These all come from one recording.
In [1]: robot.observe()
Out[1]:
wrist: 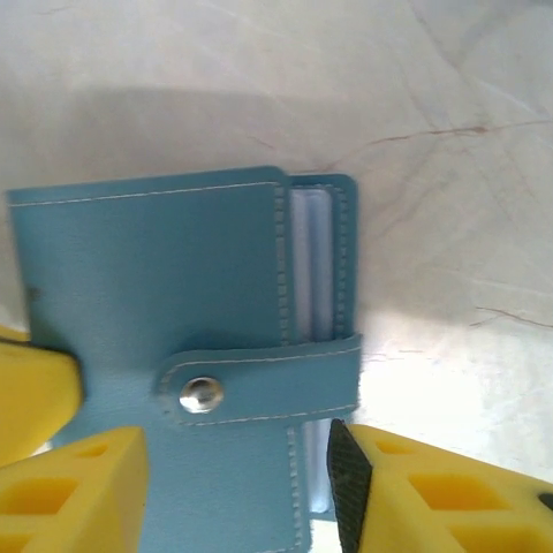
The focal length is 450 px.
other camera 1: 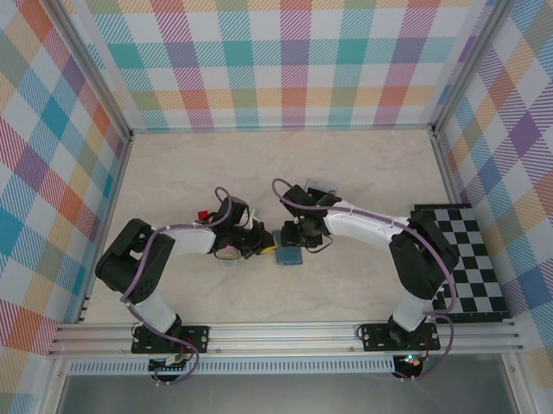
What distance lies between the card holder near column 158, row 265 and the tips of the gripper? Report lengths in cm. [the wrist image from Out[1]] 4.4
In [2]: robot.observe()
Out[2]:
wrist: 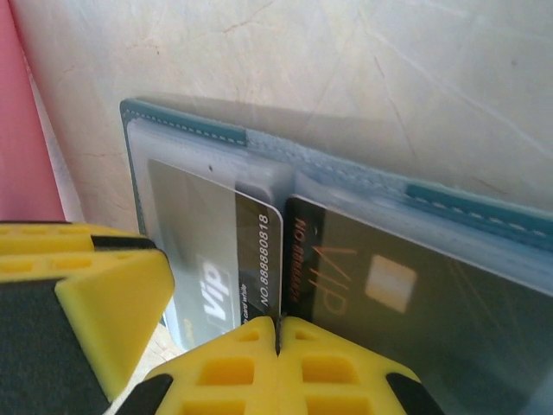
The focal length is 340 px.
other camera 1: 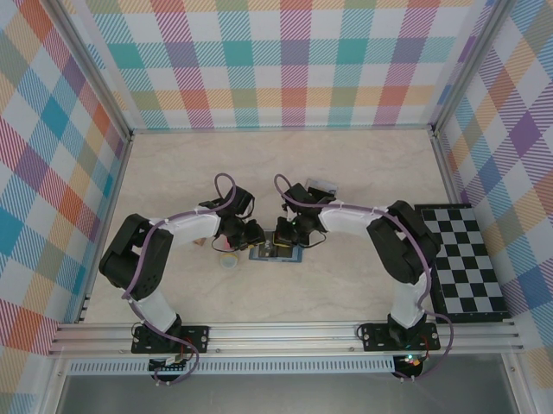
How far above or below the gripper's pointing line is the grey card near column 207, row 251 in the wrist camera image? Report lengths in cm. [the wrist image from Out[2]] up: 1.5
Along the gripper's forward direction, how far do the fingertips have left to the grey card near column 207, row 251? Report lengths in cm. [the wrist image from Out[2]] 1.9
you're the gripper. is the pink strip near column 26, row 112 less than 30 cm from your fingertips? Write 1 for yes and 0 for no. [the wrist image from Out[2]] 1
